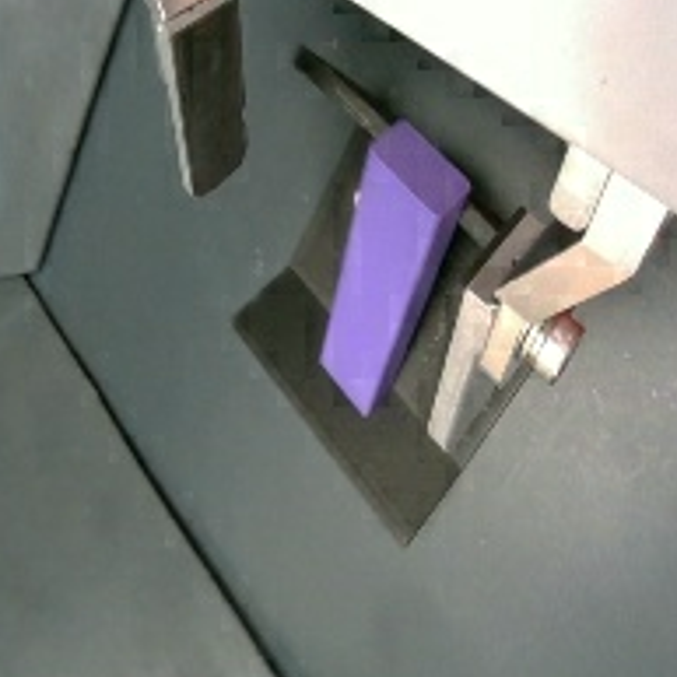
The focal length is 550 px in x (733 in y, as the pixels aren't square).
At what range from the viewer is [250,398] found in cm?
32.0

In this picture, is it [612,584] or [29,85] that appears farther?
[29,85]

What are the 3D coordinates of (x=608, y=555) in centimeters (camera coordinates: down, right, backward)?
(7.1, 11.7, -24.2)

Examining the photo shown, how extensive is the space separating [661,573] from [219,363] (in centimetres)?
23.6

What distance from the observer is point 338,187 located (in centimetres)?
28.0

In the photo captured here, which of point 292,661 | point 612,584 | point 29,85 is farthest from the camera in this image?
point 29,85

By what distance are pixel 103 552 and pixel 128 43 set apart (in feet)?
0.799

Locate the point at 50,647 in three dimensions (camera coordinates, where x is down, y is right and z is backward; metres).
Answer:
(0.139, -0.173, -0.308)

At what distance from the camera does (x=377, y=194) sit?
0.198 metres

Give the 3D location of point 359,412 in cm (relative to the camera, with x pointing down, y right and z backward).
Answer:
(2.7, 1.0, -26.5)

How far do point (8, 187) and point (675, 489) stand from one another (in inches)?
16.15

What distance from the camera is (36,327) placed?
0.387 meters

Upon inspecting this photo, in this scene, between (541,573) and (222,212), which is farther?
(222,212)

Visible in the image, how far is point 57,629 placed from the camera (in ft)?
1.024

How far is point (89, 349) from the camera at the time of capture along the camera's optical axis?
0.380m

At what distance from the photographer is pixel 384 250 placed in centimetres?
20.7

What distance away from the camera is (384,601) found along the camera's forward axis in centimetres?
29.0

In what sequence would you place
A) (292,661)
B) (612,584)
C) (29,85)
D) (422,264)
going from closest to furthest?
(422,264) < (612,584) < (292,661) < (29,85)

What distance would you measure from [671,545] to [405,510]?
0.108 metres

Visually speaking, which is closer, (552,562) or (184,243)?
(552,562)

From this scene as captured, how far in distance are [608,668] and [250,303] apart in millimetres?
209

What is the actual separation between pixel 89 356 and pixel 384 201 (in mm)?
272

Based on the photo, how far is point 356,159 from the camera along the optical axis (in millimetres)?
275
